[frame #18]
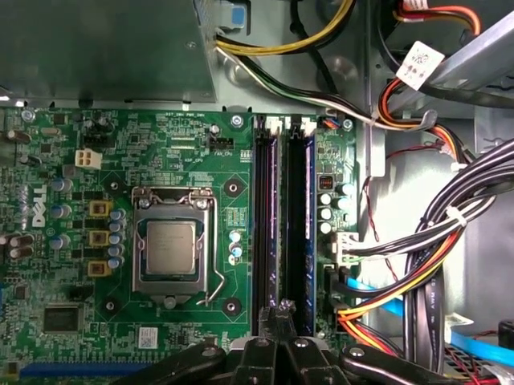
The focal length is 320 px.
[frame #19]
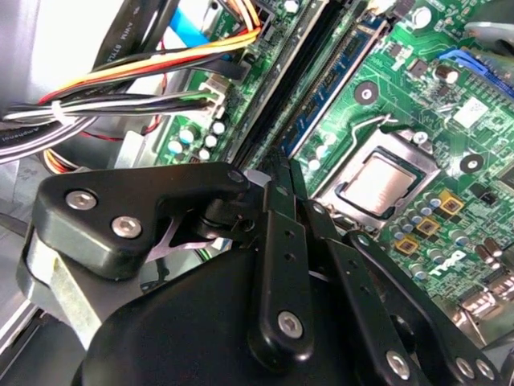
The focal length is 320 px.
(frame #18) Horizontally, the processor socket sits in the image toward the left.
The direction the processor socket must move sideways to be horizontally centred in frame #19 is left.
